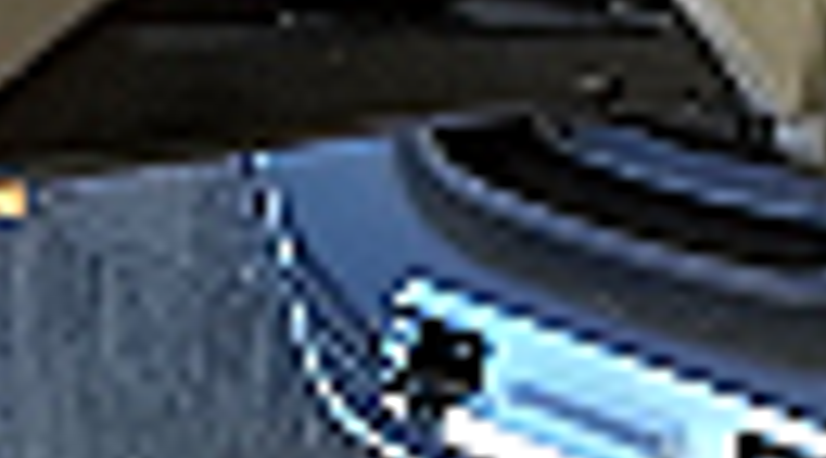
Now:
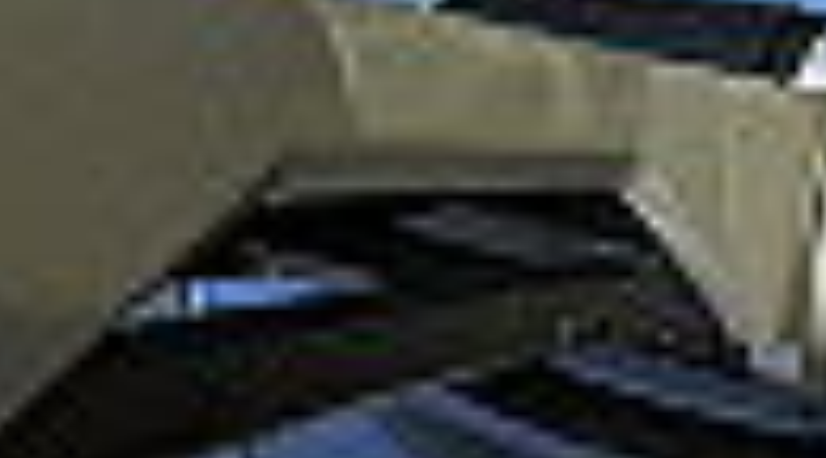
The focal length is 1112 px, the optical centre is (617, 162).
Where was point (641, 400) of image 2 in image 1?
[682, 197]
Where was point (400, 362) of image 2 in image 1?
[420, 91]
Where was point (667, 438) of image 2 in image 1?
[698, 225]
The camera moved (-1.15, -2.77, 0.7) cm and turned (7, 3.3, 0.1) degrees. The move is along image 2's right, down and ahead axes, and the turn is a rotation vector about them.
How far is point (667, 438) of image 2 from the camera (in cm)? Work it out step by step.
In image 1: (698, 225)
Lens distortion: small
Corrected for the turn = (698, 225) rotated by (-7, -3.3, -0.1) degrees = (635, 363)
Parallax in y = 363 - 438 = -75 px
Pixels from centre = 363 - 162 = 201 px
Depth = (focal length * move down - pixels from centre * move ahead) / parallax = (1112 * (-2.77) - 201 * 0.7) / (-75) = (-3080.24 - 140.7) / (-75) = -3220.94 / (-75) = 42.9 cm
